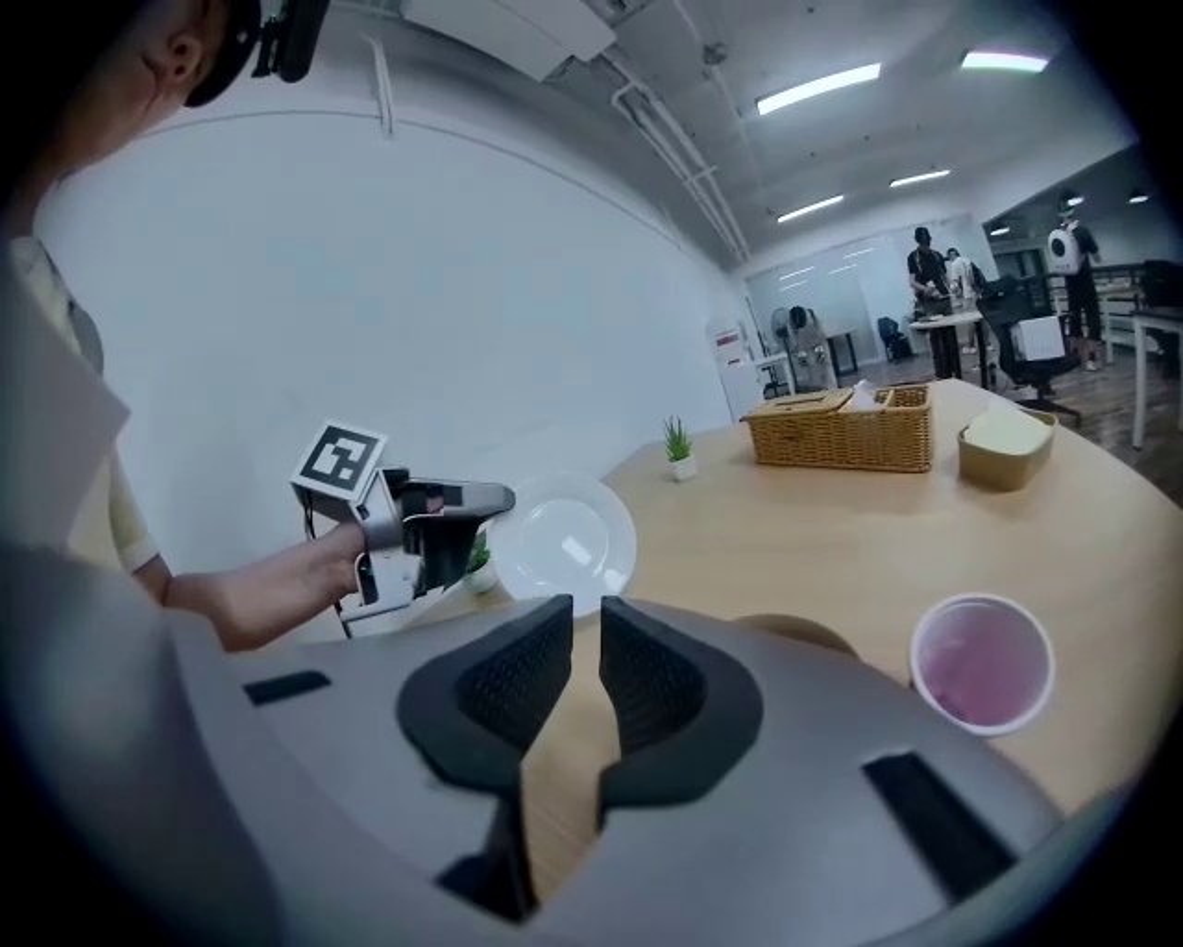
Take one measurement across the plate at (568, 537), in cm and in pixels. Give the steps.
Physical size ≈ 15.0 cm
Opposite edges: (495, 521), (635, 561)
Apparent size = sqrt((635 - 495)^2 + (561 - 521)^2) = 146 px
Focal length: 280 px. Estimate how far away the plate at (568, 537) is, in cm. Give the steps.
Depth = focal length * physical size / apparent size = 280 * 15.0 / 146 = 28.8 cm
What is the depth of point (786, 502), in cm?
34.5
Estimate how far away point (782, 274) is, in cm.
355.5
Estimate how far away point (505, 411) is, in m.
0.672
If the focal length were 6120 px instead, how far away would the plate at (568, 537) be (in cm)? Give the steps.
Depth = focal length * physical size / apparent size = 6120 * 15.0 / 146 = 628.8 cm
